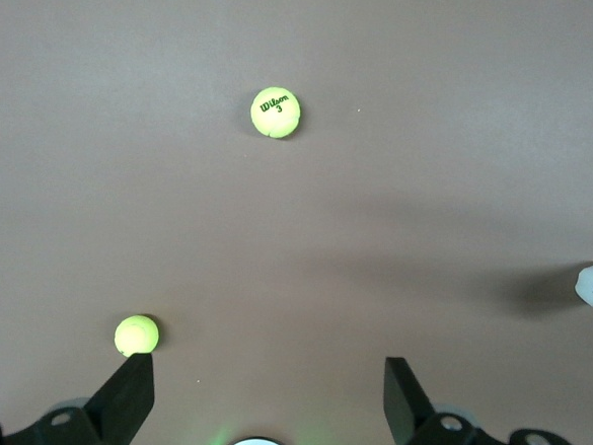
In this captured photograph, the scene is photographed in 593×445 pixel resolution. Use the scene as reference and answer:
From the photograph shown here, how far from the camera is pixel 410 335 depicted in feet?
2.168

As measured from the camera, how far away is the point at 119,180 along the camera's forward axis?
61.0cm

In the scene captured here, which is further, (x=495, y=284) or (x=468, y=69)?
(x=495, y=284)

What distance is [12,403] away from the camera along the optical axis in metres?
0.693

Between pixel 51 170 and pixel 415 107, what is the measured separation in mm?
566

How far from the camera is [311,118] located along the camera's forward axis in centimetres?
59.0

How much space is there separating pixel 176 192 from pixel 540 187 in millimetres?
566

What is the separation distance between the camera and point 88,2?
21.98 inches

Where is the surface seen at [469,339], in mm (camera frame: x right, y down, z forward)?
(294, 198, 662)

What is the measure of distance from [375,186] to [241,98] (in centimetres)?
24.1

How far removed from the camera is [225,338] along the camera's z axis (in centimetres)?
66.4

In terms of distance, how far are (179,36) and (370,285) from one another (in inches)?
18.74

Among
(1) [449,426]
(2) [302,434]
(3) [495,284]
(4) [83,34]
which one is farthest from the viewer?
(2) [302,434]

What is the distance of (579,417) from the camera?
693 mm

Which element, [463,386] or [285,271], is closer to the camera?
[285,271]

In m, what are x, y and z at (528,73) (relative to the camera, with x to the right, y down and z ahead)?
(0.339, -0.217, 0.575)

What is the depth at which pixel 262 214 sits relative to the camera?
62.0 cm

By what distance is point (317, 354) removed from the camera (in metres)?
0.669

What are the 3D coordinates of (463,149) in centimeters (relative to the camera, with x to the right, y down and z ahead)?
(25.4, -11.1, 59.8)

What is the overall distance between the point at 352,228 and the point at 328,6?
0.324 metres

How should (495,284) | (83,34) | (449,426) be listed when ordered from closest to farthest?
(449,426) < (83,34) < (495,284)

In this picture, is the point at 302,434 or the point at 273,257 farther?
the point at 302,434

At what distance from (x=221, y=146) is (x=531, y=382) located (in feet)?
2.175
